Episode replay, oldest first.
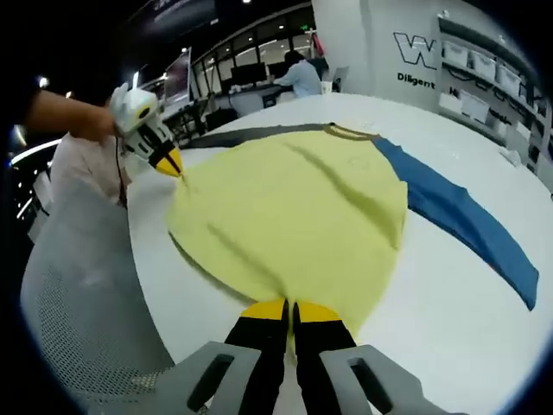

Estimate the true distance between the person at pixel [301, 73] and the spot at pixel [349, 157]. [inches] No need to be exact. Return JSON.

{"result_in": 79}

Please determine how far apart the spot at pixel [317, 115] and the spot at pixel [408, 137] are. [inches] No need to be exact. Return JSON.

{"result_in": 11}

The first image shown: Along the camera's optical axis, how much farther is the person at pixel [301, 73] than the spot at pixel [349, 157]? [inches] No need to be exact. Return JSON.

{"result_in": 52}

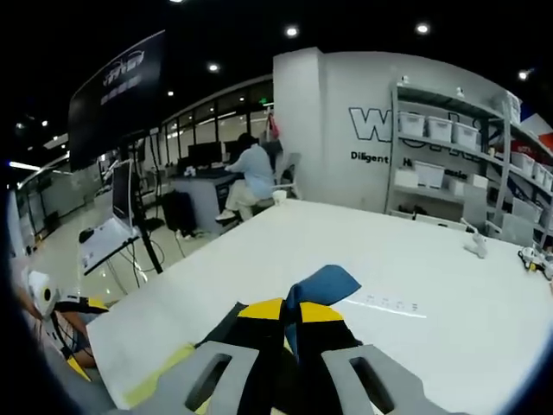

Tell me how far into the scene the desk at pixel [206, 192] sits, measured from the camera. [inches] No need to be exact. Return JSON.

{"result_in": 82}

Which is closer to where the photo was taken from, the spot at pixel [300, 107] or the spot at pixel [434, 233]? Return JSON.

{"result": "spot at pixel [434, 233]"}

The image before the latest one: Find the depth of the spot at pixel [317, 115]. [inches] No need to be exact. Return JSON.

{"result_in": 20}

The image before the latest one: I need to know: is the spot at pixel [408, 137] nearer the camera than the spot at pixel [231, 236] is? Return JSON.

{"result": false}

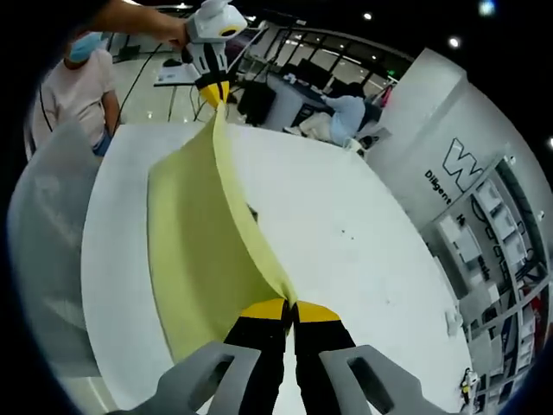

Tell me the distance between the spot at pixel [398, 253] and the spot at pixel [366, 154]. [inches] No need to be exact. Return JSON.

{"result_in": 63}

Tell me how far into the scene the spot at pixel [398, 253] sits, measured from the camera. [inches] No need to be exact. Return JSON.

{"result_in": 22}

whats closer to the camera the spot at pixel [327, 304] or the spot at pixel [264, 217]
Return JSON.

{"result": "spot at pixel [327, 304]"}

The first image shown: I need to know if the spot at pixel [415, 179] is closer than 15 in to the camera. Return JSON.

{"result": true}

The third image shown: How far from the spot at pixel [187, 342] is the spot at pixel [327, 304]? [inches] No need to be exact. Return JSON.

{"result_in": 10}

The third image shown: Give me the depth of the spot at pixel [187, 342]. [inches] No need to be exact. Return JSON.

{"result_in": 7}

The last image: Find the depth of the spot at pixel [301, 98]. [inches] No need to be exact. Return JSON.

{"result_in": 71}

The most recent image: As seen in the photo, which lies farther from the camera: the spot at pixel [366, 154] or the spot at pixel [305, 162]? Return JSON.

{"result": "spot at pixel [366, 154]"}

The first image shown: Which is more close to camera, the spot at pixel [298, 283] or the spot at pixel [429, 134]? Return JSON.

{"result": "spot at pixel [298, 283]"}

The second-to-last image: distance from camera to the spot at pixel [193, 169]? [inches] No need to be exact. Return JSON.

{"result_in": 90}

